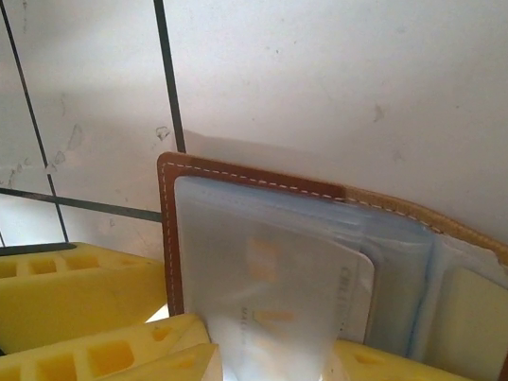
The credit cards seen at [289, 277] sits 22mm from the gripper's fingertips.
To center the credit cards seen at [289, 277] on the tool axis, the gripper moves 4mm to the right and 20mm up.
